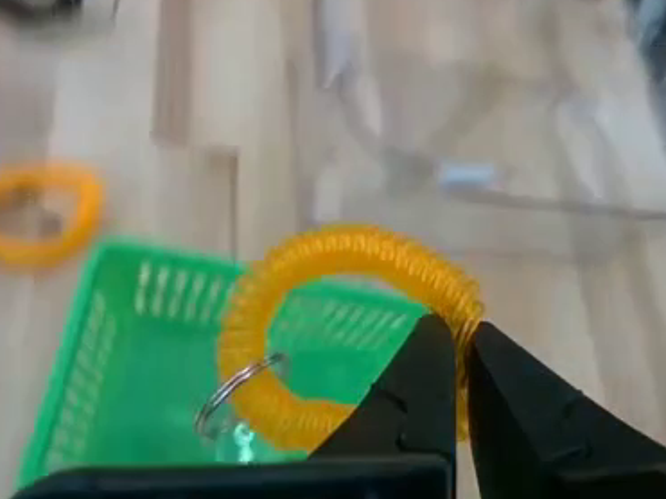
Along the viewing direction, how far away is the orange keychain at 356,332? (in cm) about 28.9 cm
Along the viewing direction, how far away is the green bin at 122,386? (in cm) about 26.5 cm
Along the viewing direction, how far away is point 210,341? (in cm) about 28.2 cm
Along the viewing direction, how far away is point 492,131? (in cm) about 40.2 cm
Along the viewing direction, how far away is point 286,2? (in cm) about 39.1 cm
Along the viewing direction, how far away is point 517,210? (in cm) about 38.0 cm
